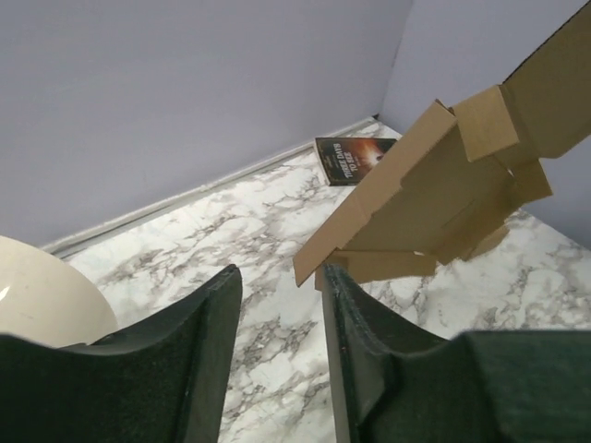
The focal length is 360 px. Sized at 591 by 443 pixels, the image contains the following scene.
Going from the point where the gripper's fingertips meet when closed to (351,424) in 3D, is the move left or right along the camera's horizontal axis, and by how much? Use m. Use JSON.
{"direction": "right", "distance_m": 0.018}

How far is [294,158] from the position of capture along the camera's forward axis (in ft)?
2.680

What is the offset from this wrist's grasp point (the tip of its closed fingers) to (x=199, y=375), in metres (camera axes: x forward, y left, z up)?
(-0.067, 0.016, -0.015)

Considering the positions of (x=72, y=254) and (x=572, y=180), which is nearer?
(x=72, y=254)

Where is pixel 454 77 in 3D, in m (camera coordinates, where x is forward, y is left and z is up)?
(0.827, -0.359, 0.344)

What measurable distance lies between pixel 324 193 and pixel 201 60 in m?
0.334

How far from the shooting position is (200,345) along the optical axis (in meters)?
0.083

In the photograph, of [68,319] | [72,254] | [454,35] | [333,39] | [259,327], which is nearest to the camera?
[68,319]

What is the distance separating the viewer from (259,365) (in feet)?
1.591

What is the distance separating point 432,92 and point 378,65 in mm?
150

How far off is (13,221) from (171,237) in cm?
22.1

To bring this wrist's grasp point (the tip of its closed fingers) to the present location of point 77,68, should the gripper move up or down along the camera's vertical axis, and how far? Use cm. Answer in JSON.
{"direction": "up", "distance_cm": 21.9}

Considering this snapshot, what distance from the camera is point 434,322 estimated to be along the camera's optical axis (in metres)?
0.564

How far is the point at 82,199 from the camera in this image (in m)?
0.572

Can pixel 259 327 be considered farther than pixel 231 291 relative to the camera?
Yes

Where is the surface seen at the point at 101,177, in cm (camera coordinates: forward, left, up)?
(57.1, 31.4, 7.7)

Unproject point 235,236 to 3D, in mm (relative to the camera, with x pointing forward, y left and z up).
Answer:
(635, 110, -18)

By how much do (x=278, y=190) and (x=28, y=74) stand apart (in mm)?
431

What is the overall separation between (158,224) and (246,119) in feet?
0.850

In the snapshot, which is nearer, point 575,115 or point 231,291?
point 231,291

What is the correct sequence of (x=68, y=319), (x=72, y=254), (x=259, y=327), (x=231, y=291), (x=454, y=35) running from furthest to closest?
(x=454, y=35)
(x=72, y=254)
(x=259, y=327)
(x=68, y=319)
(x=231, y=291)

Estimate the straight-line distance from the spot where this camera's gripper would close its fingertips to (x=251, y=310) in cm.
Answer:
41.0

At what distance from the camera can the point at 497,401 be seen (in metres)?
0.030

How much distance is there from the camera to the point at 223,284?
11.4cm

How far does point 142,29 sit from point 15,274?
361mm

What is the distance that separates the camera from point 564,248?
720 millimetres

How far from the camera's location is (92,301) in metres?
0.333
